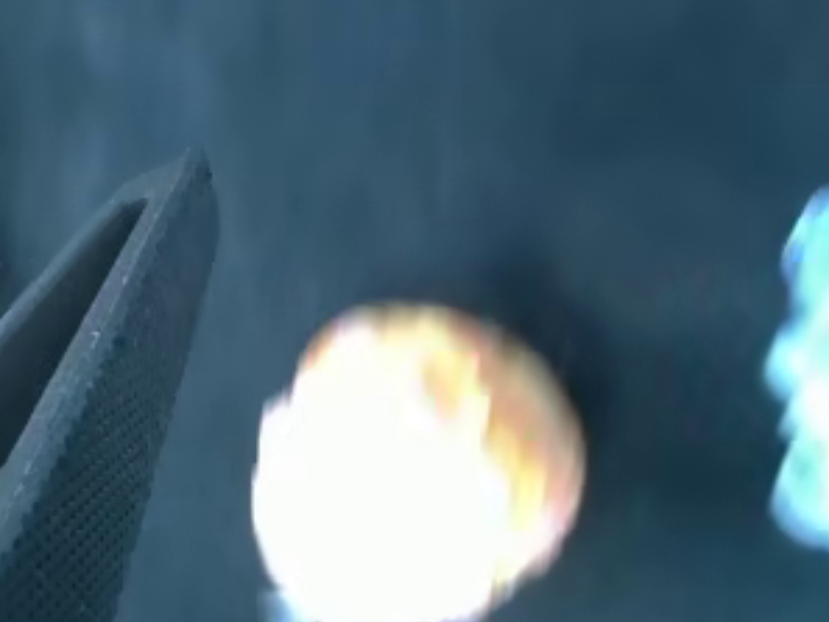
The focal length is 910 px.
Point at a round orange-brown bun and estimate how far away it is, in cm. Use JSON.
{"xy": [420, 450], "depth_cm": 19.3}
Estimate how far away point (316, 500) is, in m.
0.20
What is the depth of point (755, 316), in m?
0.23
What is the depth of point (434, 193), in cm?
22.0
